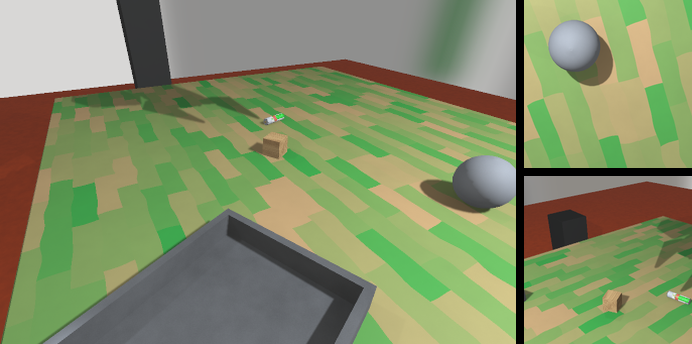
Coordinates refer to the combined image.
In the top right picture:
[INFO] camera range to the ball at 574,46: 40 centimeters
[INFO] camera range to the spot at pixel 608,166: 51 centimeters
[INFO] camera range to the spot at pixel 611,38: 46 centimeters
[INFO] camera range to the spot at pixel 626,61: 47 centimeters
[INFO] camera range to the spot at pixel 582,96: 48 centimeters
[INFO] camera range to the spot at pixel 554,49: 41 centimeters
